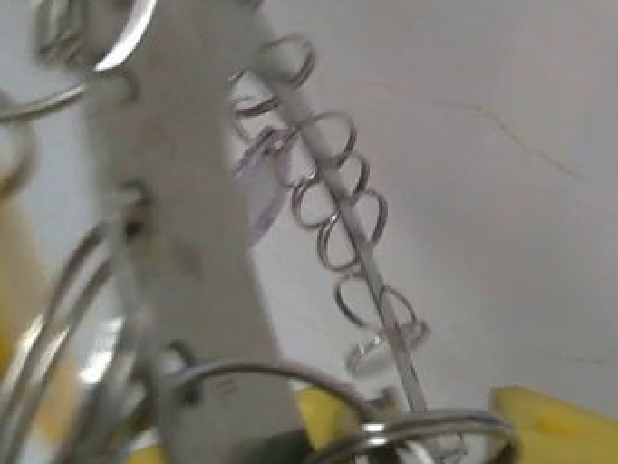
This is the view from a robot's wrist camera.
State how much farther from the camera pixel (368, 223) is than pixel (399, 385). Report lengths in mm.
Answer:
approx. 48 mm
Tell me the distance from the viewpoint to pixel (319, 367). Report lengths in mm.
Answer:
approx. 292 mm
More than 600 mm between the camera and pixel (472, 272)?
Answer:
nope
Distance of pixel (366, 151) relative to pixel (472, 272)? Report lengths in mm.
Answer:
approx. 86 mm
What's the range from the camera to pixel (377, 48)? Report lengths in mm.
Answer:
approx. 417 mm
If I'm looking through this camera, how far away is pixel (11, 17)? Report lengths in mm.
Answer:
approx. 407 mm
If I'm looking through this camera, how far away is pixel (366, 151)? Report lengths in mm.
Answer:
approx. 366 mm
